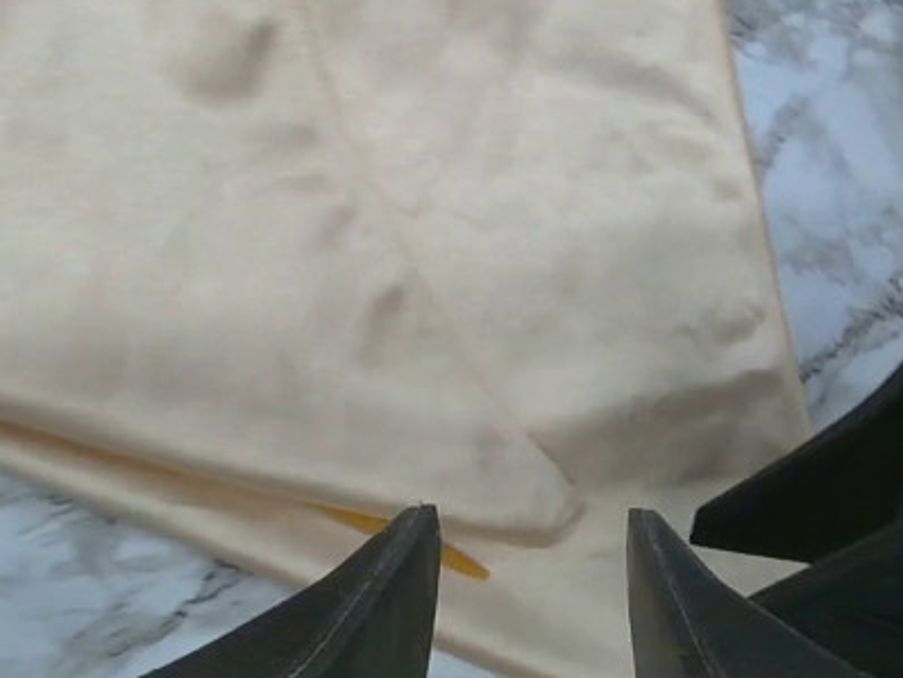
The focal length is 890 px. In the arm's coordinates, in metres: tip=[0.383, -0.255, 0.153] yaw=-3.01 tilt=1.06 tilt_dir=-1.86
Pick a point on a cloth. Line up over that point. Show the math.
Cloth: pixel (293, 200)
Going straight down, the gripper lands at: (282, 501)
Gap right in the image ~ 0.001 m
Gap up in the image ~ 0.087 m
Image right, in the arm's axes = (cos(yaw), sin(yaw)) = (cos(-3.01), sin(-3.01)) = (-0.991, -0.131)
Image up, in the arm's axes = (-sin(yaw), cos(yaw)) = (0.131, -0.991)
Move = gap right * image right + gap up * image up = 0.001 * (-0.991, -0.131) + 0.087 * (0.131, -0.991) = (0.010, -0.086) m
Goal = tip + move = (0.383, -0.255) + (0.010, -0.086) = (0.393, -0.341) m
Length of the move = sqrt(0.010**2 + (-0.086)**2) = 0.087 m
Lined up already (within 0.02 m)? 0.087 >= 0.02, so no
